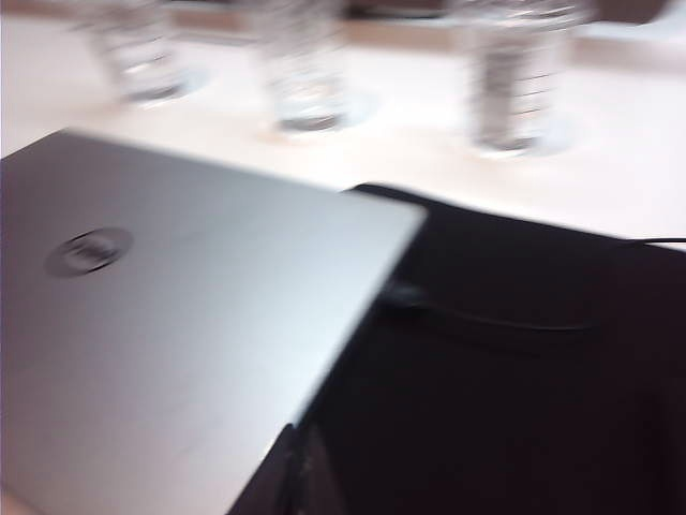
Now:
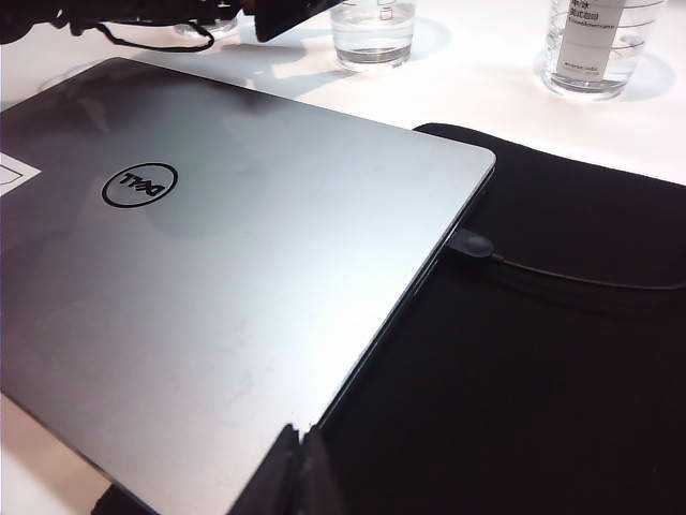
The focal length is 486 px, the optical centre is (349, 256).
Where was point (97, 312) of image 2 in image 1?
[43, 382]
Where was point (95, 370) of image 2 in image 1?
[42, 440]
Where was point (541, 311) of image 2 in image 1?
[471, 352]
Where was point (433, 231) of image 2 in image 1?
[370, 283]
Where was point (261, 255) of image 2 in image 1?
[207, 316]
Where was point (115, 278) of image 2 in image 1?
[61, 347]
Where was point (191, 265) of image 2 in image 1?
[138, 330]
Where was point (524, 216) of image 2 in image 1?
[453, 264]
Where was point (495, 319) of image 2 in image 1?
[430, 362]
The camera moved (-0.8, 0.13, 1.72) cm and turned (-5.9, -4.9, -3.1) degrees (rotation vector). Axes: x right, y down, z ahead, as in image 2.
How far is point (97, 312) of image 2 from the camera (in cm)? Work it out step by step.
In image 1: (43, 382)
Lens distortion: small
Corrected for the turn = (43, 382) rotated by (5.9, 4.9, 3.1) degrees = (99, 311)
Disparity in x = 99 - 97 = 2 px, too small to triangulate
Depth by eye ~ 20.3 cm
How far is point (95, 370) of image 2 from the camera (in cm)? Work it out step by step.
In image 1: (42, 440)
Lens distortion: small
Corrected for the turn = (42, 440) rotated by (5.9, 4.9, 3.1) degrees = (98, 363)
Disparity in y = 363 - 370 = -7 px, too small to triangulate
Depth by eye ~ 18.3 cm
